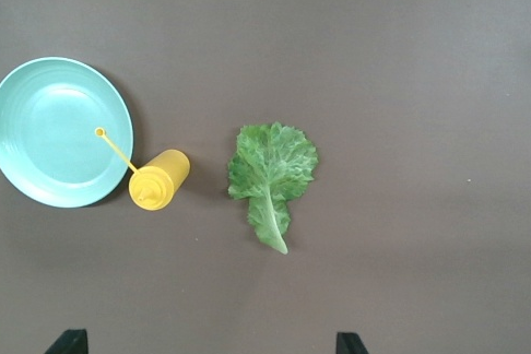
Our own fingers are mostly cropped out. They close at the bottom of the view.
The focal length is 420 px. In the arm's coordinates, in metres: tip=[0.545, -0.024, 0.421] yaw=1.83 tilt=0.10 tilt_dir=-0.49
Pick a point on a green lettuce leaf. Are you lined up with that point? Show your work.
Green lettuce leaf: pixel (271, 165)
Where the gripper would land: (253, 175)
Offset right in the image ≈ 0.023 m
Offset up in the image ≈ 0.014 m
Image right, in the arm's axes = (cos(yaw), sin(yaw)) = (cos(1.83), sin(1.83)) = (-0.256, 0.967)
Image up, in the arm's axes = (-sin(yaw), cos(yaw)) = (-0.967, -0.256)
Move = offset right · image right + offset up · image up = 0.023 · (-0.256, 0.967) + 0.014 · (-0.967, -0.256) = (-0.019, 0.019) m
Target = tip + move = (0.545, -0.024) + (-0.019, 0.019) = (0.526, -0.005) m
Length of the move = √((-0.019)² + 0.019²) = 0.027 m
Lined up (within 0.02 m)? 0.027 ≥ 0.02, so no
